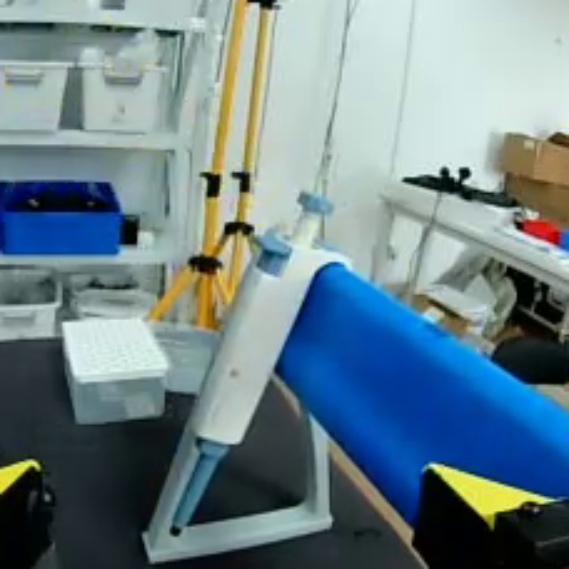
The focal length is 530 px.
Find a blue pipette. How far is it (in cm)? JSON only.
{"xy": [270, 310], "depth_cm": 26.7}
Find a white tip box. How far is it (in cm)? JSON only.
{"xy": [113, 373], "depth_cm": 54.1}
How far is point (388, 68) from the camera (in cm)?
255.7
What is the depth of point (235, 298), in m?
0.28
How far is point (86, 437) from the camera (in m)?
0.52
